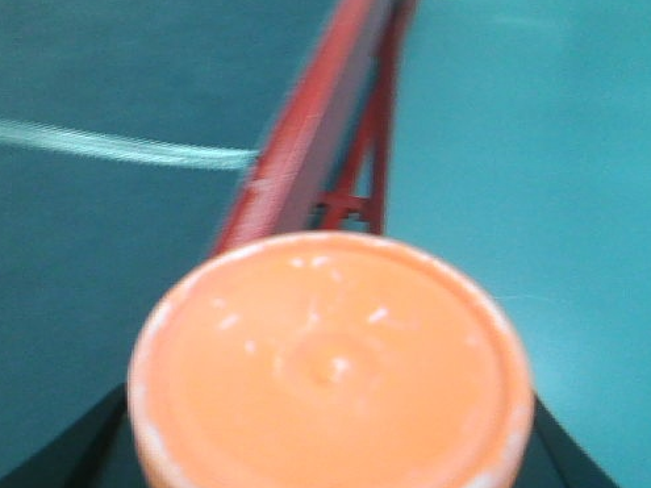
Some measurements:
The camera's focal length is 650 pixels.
What's the depth to the spot at <32, 113>?
Answer:
~63.3 cm
Guess how far the orange cylinder seen at <328, 386> is from the lens.
Answer:
~8.6 cm
Pick the nearer of the spot at <229, 228> and the spot at <595, 130>.
Answer:
the spot at <229, 228>
For this image, determine the depth of the spot at <534, 278>.
Answer:
~165.1 cm
